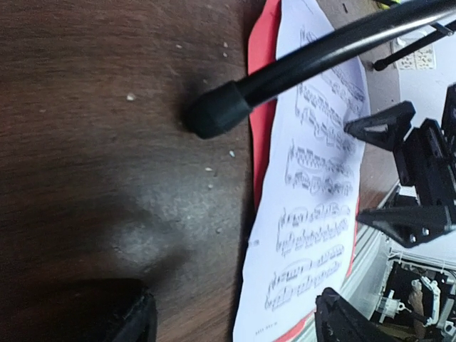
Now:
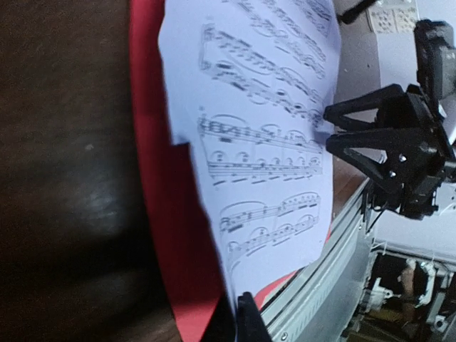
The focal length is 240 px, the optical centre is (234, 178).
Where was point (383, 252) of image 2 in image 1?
[399, 261]
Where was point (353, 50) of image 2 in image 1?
[382, 90]
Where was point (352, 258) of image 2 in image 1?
[375, 259]
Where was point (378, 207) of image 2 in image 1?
hidden
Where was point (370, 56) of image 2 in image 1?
[393, 91]
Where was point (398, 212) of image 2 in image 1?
hidden
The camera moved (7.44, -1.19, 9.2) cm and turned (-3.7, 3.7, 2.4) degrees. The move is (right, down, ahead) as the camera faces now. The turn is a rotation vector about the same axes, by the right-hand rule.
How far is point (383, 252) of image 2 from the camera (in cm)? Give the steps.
Match in image 1: (399, 261)
Lens distortion: too large to triangulate
Depth ≈ 65.4 cm
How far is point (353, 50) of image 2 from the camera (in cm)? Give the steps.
Match in image 1: (382, 90)
Lens distortion: too large to triangulate
Depth ≈ 29.7 cm
